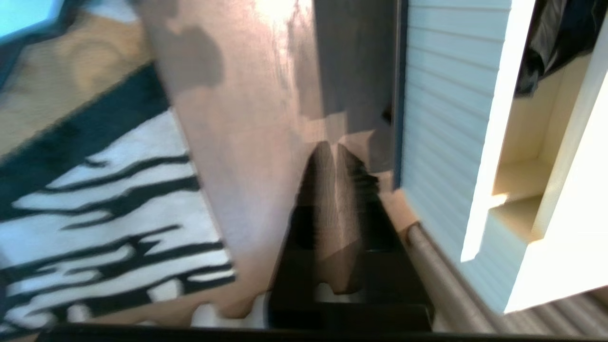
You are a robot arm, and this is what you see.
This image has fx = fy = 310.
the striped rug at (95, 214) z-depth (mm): 657
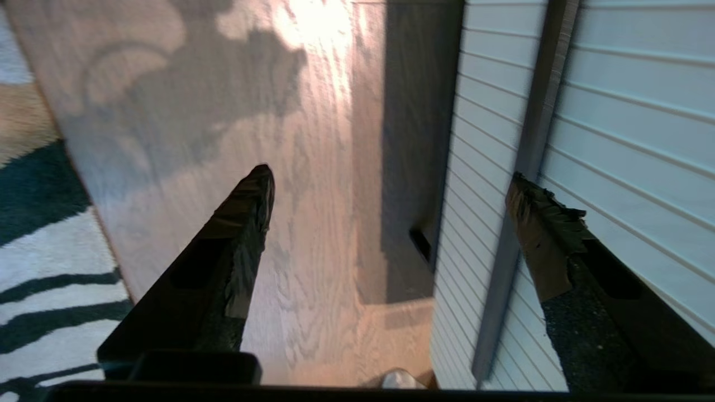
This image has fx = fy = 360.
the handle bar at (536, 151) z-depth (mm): 244
